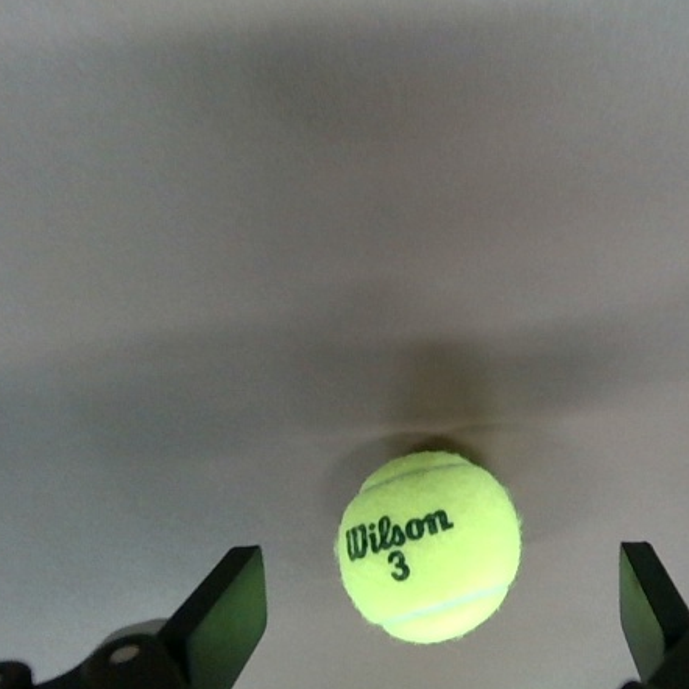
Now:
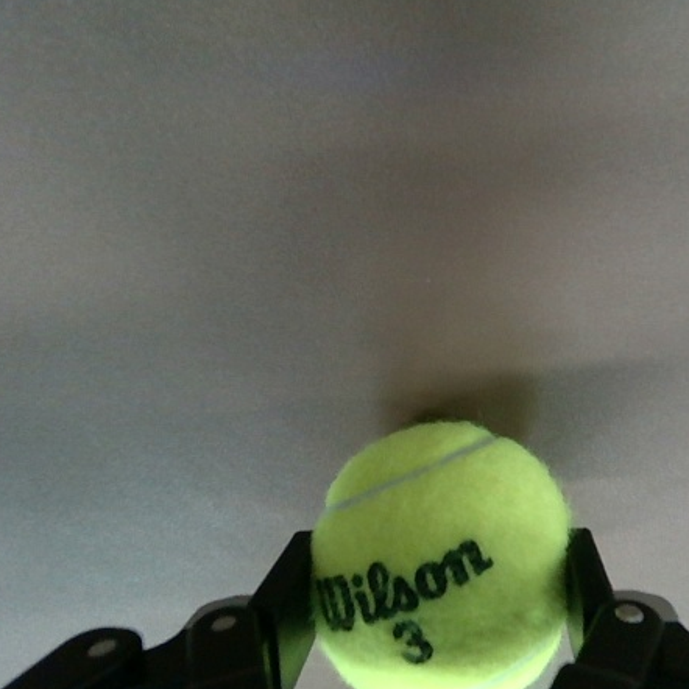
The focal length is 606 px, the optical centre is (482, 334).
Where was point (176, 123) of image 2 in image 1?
[280, 271]
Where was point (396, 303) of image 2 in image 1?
[400, 373]
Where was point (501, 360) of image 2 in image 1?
[465, 410]
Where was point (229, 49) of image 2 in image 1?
[314, 235]
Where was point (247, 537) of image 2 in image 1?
[289, 543]
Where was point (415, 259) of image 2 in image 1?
[411, 346]
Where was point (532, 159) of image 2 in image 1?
[478, 290]
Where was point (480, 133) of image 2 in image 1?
[448, 276]
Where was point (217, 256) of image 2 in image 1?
[293, 344]
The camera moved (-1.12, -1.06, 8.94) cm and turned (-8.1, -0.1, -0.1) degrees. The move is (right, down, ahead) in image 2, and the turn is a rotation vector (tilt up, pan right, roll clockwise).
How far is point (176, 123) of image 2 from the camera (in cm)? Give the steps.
Same point in image 1: (280, 271)
Lens distortion: small
Without the rotation = (280, 271) rotated by (8.1, 0.1, 0.1) degrees = (276, 182)
Shift in x = 276 - 176 = 100 px
Pixels from centre = 276 - 482 = -206 px
Depth = (focal length * move right - pixels from centre * move ahead) / shift = (606 * (-1.12) - (-206) * 8.94) / 100 = (-678.72 - (-1841.64)) / 100 = 1162.92 / 100 = 11.6 cm
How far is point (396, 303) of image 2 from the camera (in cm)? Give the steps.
Same point in image 1: (400, 373)
Lens distortion: small
Without the rotation = (400, 373) rotated by (8.1, 0.1, 0.1) degrees = (401, 287)
Shift in y = 287 - 303 = -16 px
Pixels from centre = 287 - 334 = -47 px
Depth = (focal length * move down - pixels from centre * move ahead) / shift = (606 * (-1.06) - (-47) * 8.94) / (-16) = (-642.36 - (-420.18)) / (-16) = -222.18 / (-16) = 13.9 cm
